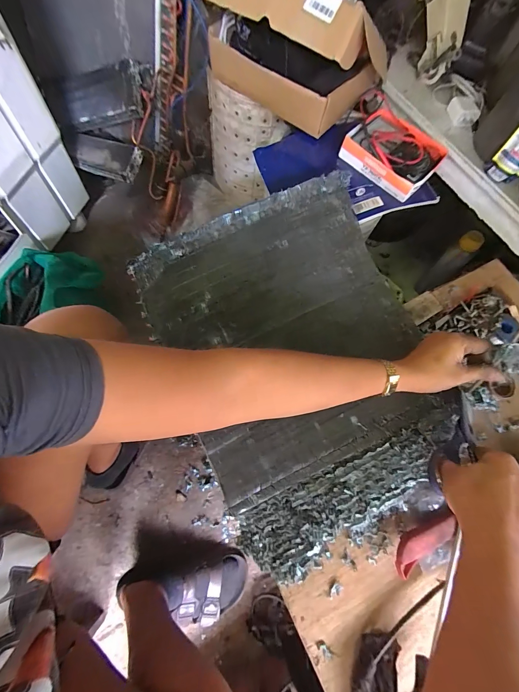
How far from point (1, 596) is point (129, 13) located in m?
0.91

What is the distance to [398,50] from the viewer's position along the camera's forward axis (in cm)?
65.0

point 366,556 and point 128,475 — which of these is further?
point 128,475

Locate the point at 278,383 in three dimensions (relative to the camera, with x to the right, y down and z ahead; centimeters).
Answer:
(2.1, 4.1, 32.4)

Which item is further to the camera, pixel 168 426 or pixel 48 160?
pixel 48 160

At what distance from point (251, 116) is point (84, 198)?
1.721 feet

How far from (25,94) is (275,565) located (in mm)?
913

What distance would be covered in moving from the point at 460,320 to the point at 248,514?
0.44 m

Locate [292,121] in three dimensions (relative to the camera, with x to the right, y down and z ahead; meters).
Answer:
(0.066, -0.452, 0.603)

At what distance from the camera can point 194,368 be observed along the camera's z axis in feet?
0.93

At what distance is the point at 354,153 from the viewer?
55.6 centimetres

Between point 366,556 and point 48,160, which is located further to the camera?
point 48,160

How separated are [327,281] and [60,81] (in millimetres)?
833

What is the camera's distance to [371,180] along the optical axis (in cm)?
55.4

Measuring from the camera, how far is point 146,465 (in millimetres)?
702

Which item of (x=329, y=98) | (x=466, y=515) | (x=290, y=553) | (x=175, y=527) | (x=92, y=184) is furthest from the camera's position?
(x=92, y=184)

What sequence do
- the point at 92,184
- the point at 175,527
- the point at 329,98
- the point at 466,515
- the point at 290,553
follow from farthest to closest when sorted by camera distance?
the point at 92,184
the point at 175,527
the point at 329,98
the point at 290,553
the point at 466,515

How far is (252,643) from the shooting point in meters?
0.60

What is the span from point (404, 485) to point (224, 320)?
33.6cm

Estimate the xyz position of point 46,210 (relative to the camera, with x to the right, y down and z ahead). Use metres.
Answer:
(-0.528, -0.335, 0.744)

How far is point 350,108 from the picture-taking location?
0.60 m

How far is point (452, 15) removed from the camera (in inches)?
22.27

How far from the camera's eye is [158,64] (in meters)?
0.67
